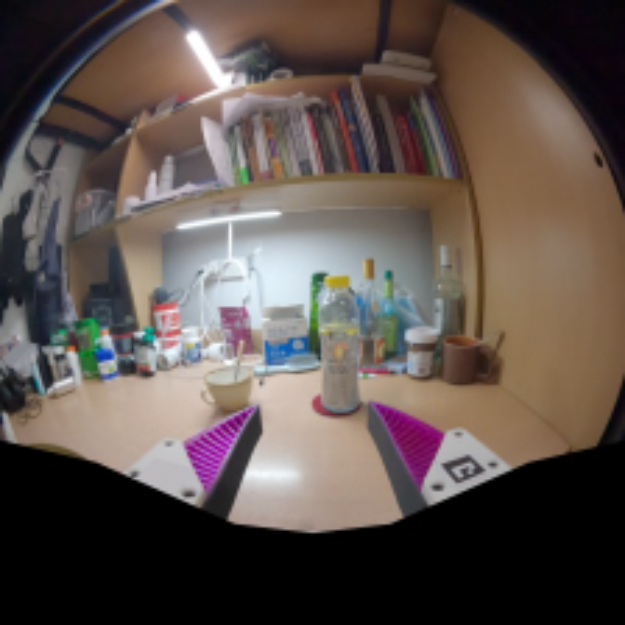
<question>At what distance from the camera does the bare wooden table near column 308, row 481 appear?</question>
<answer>24.3 centimeters</answer>
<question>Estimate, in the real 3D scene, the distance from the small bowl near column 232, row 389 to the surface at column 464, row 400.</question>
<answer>43.8 centimeters</answer>
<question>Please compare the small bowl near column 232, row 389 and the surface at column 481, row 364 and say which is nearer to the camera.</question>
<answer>the small bowl near column 232, row 389</answer>
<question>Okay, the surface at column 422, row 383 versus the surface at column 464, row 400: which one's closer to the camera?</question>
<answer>the surface at column 464, row 400</answer>
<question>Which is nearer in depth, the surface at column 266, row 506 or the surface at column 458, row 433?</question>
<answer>the surface at column 458, row 433</answer>
